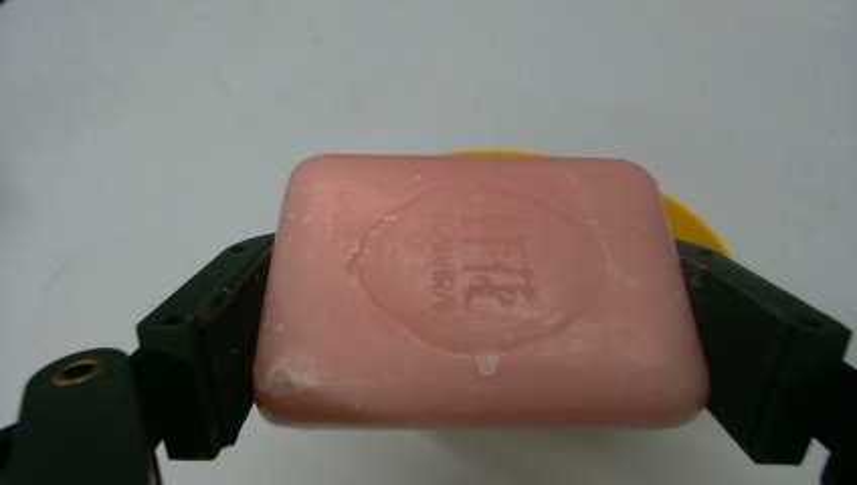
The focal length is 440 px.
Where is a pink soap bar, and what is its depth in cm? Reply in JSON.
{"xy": [478, 306], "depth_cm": 7.2}
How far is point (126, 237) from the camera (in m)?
0.249
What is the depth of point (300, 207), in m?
0.081
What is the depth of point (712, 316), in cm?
7.5
